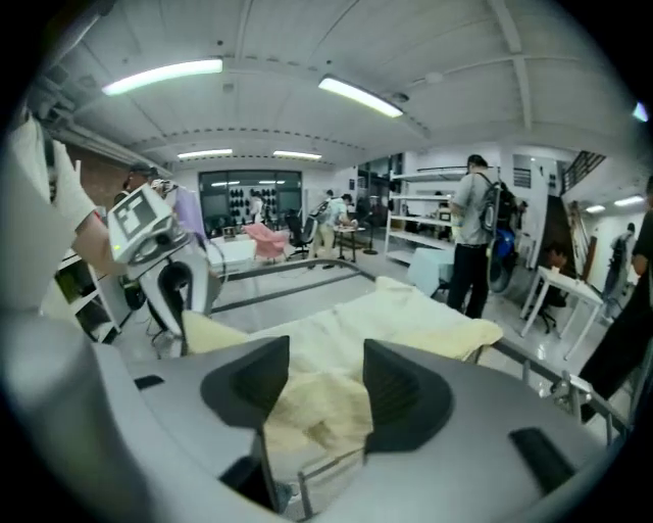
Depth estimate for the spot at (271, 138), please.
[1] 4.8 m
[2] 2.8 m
[2] 2.8 m
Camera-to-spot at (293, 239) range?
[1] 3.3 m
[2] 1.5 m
[1] 3.3 m
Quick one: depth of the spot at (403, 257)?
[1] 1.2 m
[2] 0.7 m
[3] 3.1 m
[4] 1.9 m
[3] 3.1 m
